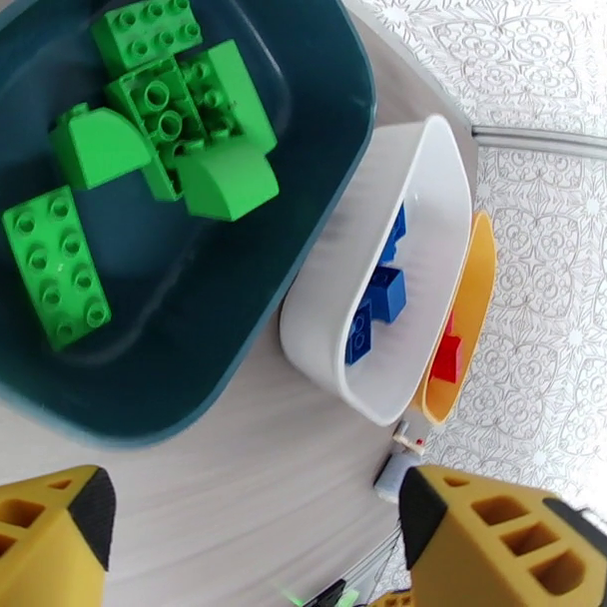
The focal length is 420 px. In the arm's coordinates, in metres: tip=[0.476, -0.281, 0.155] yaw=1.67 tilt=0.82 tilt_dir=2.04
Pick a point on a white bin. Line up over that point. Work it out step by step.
White bin: pixel (411, 165)
Going straight down, the gripper lands at: (53, 360)
Offset right in the picture: about 0.228 m
Offset up in the picture: about 0.102 m
Picture right, in the arm's axes = (cos(yaw), sin(yaw)) = (cos(1.67), sin(1.67)) = (-0.099, 0.995)
Picture up, in the arm's axes = (-sin(yaw), cos(yaw)) = (-0.995, -0.099)
Move = offset right * picture right + offset up * picture up = 0.228 * (-0.099, 0.995) + 0.102 * (-0.995, -0.099) = (-0.124, 0.217) m
New position = tip + move = (0.476, -0.281) + (-0.124, 0.217) = (0.352, -0.064) m
Length of the move = sqrt((-0.124)^2 + 0.217^2) = 0.250 m
Lined up already (within 0.02 m)? 0.250 >= 0.02, so no
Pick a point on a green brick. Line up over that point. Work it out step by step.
Green brick: pixel (43, 229)
Going straight down, the gripper lands at: (53, 360)
Offset right in the picture: about -0.003 m
Offset up in the picture: about 0.060 m
Picture right, in the arm's axes = (cos(yaw), sin(yaw)) = (cos(1.67), sin(1.67)) = (-0.099, 0.995)
Picture up, in the arm's axes = (-sin(yaw), cos(yaw)) = (-0.995, -0.099)
Move = offset right * picture right + offset up * picture up = -0.003 * (-0.099, 0.995) + 0.060 * (-0.995, -0.099) = (-0.059, -0.009) m
New position = tip + move = (0.476, -0.281) + (-0.059, -0.009) = (0.417, -0.290) m
Length of the move = sqrt((-0.059)^2 + (-0.009)^2) = 0.060 m
Lined up already (within 0.02 m)? 0.060 >= 0.02, so no
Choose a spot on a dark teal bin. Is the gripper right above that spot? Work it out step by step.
Dark teal bin: pixel (193, 286)
Going straight down, the gripper lands at: (53, 360)
Offset right in the picture: about 0.076 m
Offset up in the picture: about 0.027 m
Picture right, in the arm's axes = (cos(yaw), sin(yaw)) = (cos(1.67), sin(1.67)) = (-0.099, 0.995)
Picture up, in the arm's axes = (-sin(yaw), cos(yaw)) = (-0.995, -0.099)
Move = offset right * picture right + offset up * picture up = 0.076 * (-0.099, 0.995) + 0.027 * (-0.995, -0.099) = (-0.034, 0.073) m
New position = tip + move = (0.476, -0.281) + (-0.034, 0.073) = (0.442, -0.208) m
Length of the move = sqrt((-0.034)^2 + 0.073^2) = 0.081 m
Lined up (within 0.02 m)? 0.081 >= 0.02, so no
